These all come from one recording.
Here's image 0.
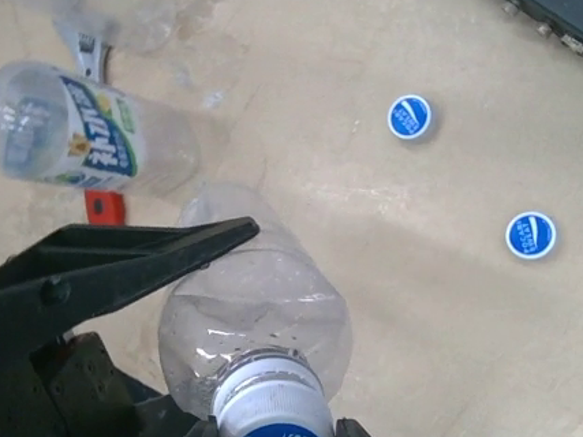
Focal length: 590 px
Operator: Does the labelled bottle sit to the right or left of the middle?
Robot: left
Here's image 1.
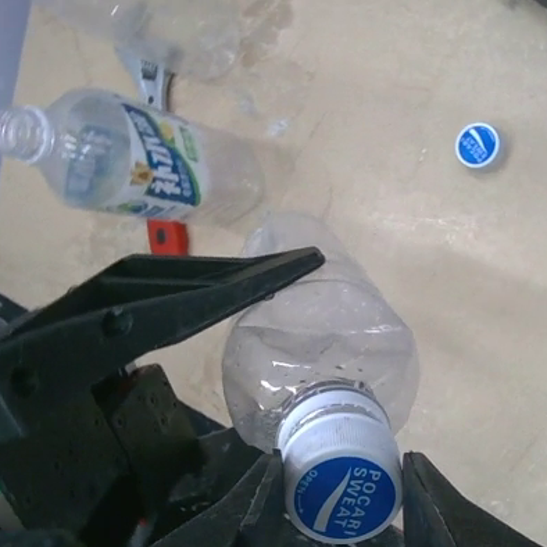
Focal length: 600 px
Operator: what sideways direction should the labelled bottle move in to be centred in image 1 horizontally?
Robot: right
